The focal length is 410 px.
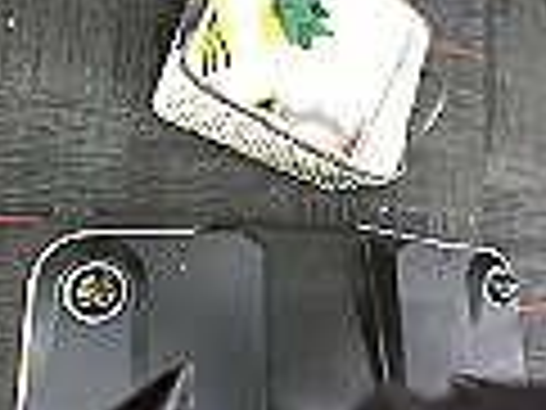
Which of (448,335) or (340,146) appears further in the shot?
(340,146)

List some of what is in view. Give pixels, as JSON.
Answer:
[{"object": "basket", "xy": [304, 87]}]

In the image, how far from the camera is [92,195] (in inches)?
24.24

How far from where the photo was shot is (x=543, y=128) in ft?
3.845

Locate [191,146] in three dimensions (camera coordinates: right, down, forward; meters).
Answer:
(-0.141, -0.102, 0.696)

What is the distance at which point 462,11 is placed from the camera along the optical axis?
1036mm

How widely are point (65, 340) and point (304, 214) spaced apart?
0.525m

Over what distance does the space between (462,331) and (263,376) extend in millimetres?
306

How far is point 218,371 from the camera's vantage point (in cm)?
40.2

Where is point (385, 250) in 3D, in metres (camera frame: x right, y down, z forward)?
(0.151, 0.061, 0.555)

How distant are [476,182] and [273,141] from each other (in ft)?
2.125

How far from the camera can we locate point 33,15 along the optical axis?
1.927 feet

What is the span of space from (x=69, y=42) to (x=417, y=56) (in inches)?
22.51

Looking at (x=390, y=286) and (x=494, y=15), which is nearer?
(x=390, y=286)

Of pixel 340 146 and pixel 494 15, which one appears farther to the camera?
pixel 494 15

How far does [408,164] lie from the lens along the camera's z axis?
3.061 feet

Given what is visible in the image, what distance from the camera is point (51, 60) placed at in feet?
1.956

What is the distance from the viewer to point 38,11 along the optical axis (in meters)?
0.590
